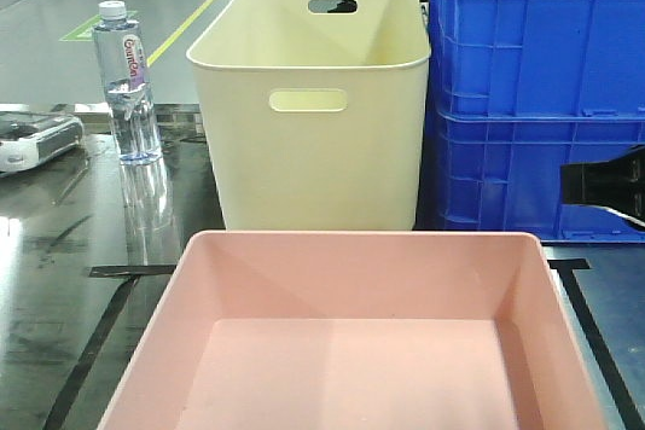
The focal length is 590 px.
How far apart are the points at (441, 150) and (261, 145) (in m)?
0.205
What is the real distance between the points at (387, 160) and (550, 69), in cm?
19.3
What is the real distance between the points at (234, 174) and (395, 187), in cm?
17.3
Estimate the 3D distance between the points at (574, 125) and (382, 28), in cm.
39.1
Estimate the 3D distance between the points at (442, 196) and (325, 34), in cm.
35.5
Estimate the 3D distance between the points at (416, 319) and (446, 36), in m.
0.291
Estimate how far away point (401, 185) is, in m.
0.653
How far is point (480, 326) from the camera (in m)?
0.585
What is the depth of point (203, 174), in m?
0.844
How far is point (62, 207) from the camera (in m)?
0.784
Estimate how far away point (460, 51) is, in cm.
60.5
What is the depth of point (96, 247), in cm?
70.2
